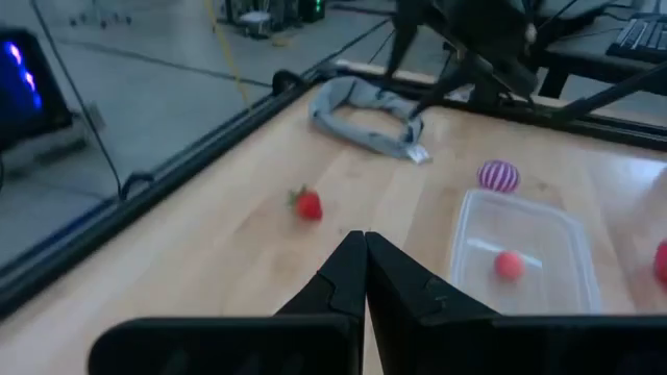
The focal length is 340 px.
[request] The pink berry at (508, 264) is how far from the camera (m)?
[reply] 0.347 meters.
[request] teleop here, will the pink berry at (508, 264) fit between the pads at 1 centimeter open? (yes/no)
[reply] No.
